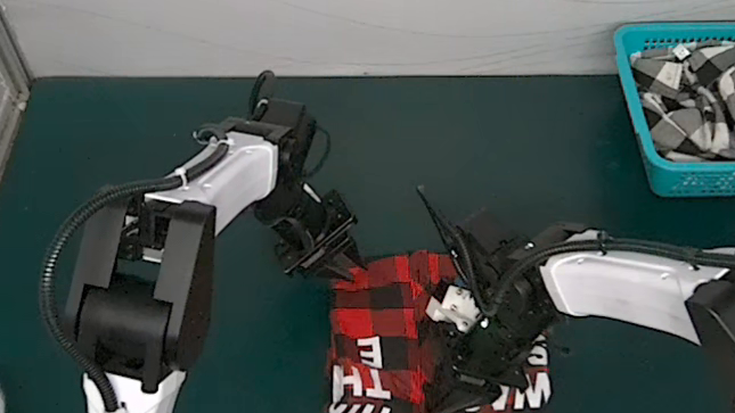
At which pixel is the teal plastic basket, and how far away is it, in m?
(667, 176), 1.068 m
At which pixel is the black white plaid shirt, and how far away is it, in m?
(713, 100), 1.119 m
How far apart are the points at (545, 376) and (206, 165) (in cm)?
43.8
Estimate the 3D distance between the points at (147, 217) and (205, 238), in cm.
6.7
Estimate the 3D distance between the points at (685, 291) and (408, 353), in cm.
41.0
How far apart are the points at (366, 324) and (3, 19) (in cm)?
68.9
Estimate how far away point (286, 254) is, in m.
0.953
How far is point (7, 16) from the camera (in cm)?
118.4
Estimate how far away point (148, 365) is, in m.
0.606
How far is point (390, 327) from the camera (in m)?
0.937
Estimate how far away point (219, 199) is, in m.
0.673
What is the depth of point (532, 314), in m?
0.740
